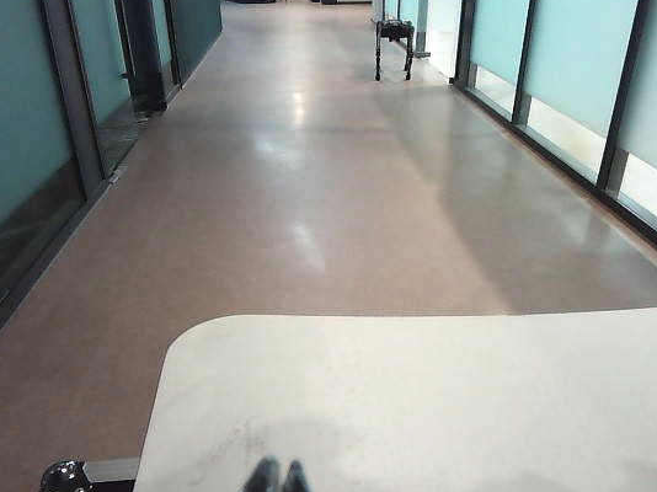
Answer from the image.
At which pixel can you see a corridor floor, and how far away, in m?
=> (302,185), 2.77 metres
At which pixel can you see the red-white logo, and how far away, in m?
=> No red-white logo in this image
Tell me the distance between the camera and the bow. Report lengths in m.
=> Not in the image
From where the camera sits, does the point at (27,325) lie nearer than the point at (572,148)?
=> Yes
